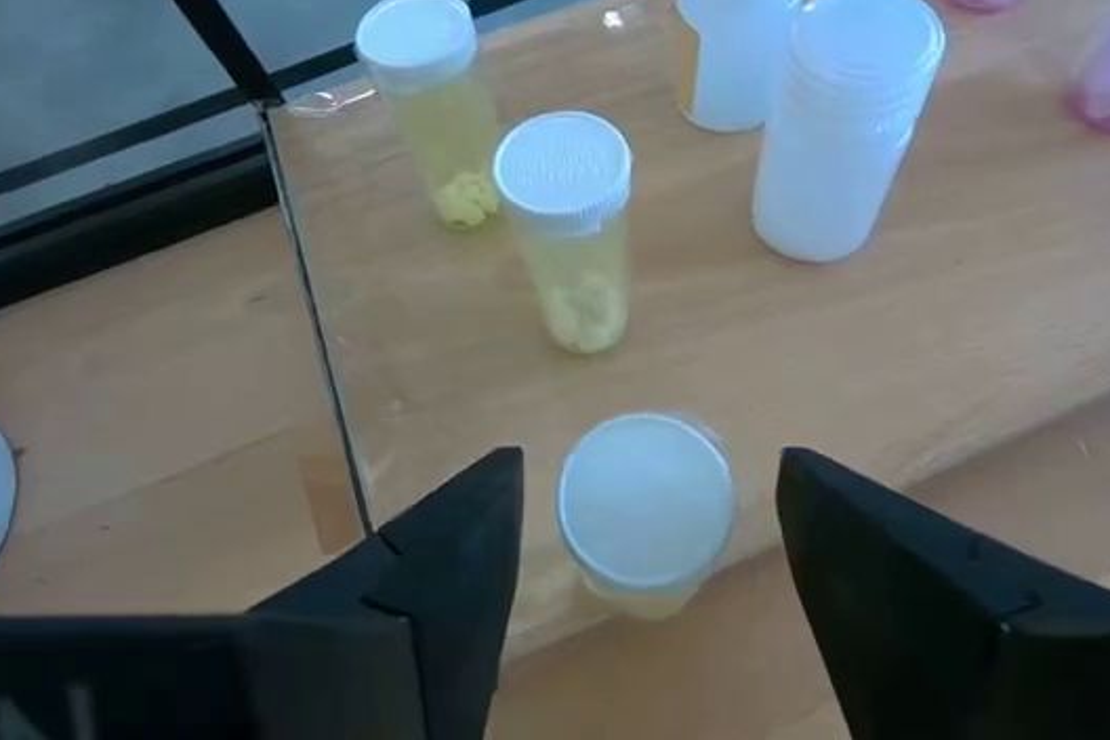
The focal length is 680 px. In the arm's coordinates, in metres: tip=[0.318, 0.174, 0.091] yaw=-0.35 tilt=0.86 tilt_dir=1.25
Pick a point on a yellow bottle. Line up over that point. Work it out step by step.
Yellow bottle: at (644, 511)
Going straight down, the gripper lands at: (649, 486)
Gap right in the image ~ -0.002 m
Gap up in the image ~ -0.006 m
Image right, in the arm's axes = (cos(yaw), sin(yaw)) = (cos(-0.35), sin(-0.35)) = (0.939, -0.343)
Image up, in the arm's axes = (-sin(yaw), cos(yaw)) = (0.343, 0.939)
Move = gap right * image right + gap up * image up = -0.002 * (0.939, -0.343) + (-0.006) * (0.343, 0.939) = (-0.004, -0.005) m
New position = tip + move = (0.318, 0.174) + (-0.004, -0.005) = (0.314, 0.169) m
Distance to move = sqrt((-0.004)**2 + (-0.005)**2) = 0.006 m
Lined up already (within 0.02 m)? 0.006 < 0.02, so yes
